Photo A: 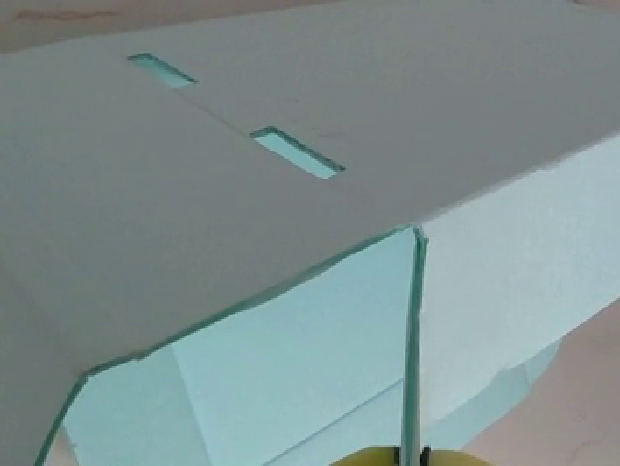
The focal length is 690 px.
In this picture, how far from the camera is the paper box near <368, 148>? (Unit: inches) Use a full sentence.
The z-distance from the camera to the paper box near <368, 148> is 5.0 inches.
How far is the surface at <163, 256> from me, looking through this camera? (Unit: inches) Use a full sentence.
The estimated depth of the surface at <163, 256> from the camera is 3.9 inches.
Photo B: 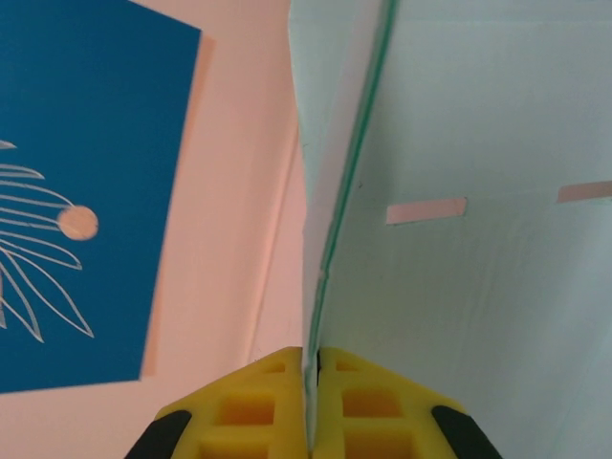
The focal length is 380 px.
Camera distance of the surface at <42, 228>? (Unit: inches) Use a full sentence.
The range from the camera to the surface at <42, 228> is 14.8 inches.
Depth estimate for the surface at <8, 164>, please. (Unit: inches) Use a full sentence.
The distance between the lens and the surface at <8, 164> is 13.8 inches.
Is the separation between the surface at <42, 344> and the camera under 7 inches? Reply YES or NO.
NO
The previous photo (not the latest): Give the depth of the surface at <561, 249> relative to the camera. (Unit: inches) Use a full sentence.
The range from the camera to the surface at <561, 249> is 5.1 inches.
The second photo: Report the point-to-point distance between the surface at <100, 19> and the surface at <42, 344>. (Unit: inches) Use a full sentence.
Taking depth into account, the surface at <100, 19> and the surface at <42, 344> are 13.3 inches apart.
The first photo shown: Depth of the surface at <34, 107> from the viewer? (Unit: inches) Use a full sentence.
The distance from the camera to the surface at <34, 107> is 5.6 inches.
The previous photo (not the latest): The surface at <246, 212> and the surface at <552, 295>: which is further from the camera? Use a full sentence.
When the surface at <246, 212> and the surface at <552, 295> are compared by camera distance, the farther is the surface at <552, 295>.
